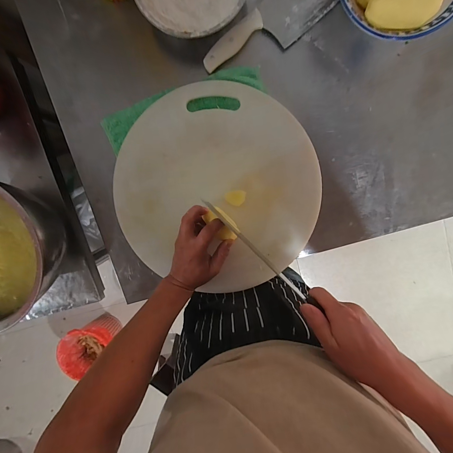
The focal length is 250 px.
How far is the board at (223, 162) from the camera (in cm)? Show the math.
Endpoints: (217, 81), (217, 293)
Real size ≈ 38.6 cm
Size in the image = 293 - 81 = 212 px
Depth = focal length × real size / size in the image = 250 × 38.6 / 212 = 45.5 cm
